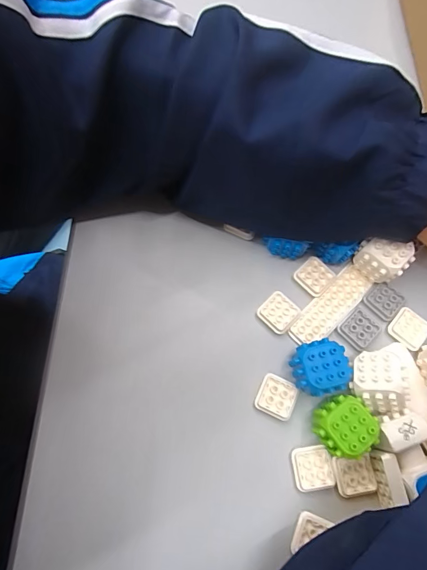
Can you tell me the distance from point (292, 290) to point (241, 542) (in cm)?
18.5

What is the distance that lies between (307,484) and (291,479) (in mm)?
12

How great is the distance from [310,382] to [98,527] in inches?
6.85

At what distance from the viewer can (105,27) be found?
0.195 meters

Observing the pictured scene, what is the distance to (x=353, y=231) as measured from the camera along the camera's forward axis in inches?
9.55

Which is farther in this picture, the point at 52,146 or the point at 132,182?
the point at 132,182

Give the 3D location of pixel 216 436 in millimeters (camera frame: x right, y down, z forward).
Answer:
(2, 112, 255)

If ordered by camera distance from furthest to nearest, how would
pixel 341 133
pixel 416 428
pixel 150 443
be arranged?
pixel 150 443, pixel 416 428, pixel 341 133

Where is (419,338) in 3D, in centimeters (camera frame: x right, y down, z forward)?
(16.1, 4.2, 27.0)

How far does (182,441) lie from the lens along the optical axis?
255 mm

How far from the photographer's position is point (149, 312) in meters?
0.284

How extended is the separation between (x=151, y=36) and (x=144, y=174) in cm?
8.2

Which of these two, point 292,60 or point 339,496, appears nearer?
point 292,60

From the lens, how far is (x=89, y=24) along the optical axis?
0.641 feet

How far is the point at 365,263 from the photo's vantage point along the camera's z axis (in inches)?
10.54

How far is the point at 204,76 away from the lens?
0.671 feet

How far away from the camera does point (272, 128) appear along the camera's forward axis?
204mm

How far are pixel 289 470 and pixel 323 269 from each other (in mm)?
155

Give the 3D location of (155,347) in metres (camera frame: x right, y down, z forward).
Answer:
(-0.045, 0.050, 0.274)

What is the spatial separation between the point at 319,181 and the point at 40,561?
305 millimetres

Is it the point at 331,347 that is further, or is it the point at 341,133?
the point at 331,347

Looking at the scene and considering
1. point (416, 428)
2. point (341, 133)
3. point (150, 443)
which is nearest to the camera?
point (341, 133)

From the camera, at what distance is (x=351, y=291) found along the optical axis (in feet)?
0.935
